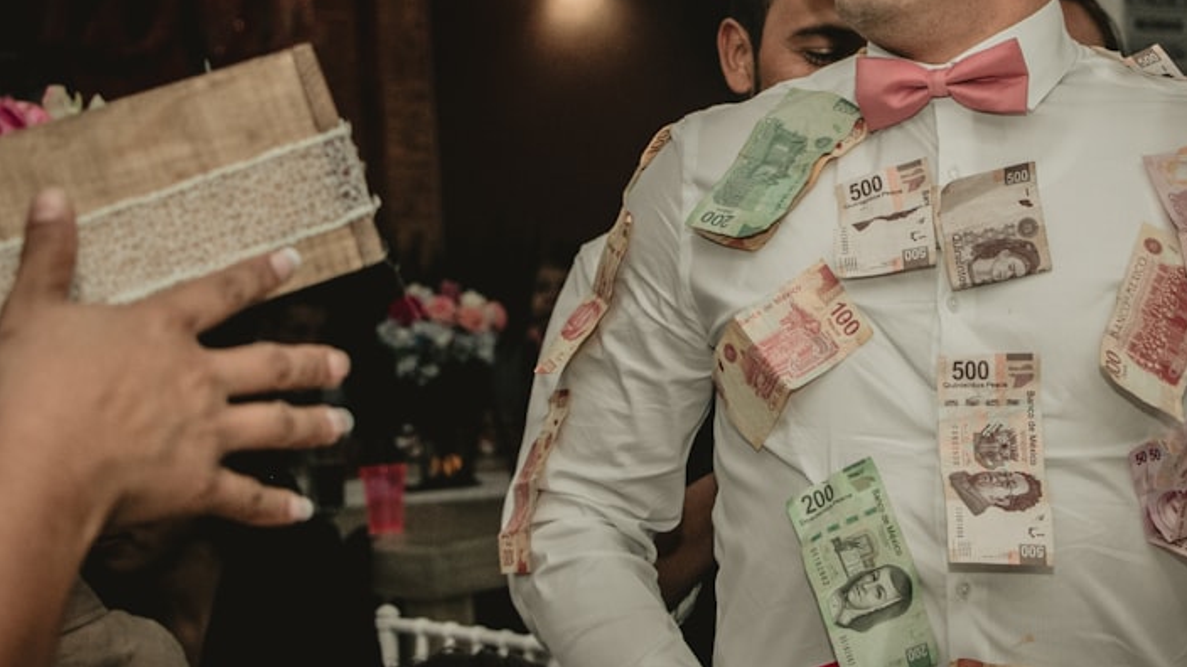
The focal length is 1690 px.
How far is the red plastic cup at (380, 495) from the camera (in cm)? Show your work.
Edge pixels: (382, 464), (387, 537)
Physical span ≈ 17.9 cm
Span in the image = √((387 − 382)² + (537 − 464)²) = 73 px
Depth = focal length × physical span ÷ span in the image = 1690 × 17.9 ÷ 73 = 414.4 cm
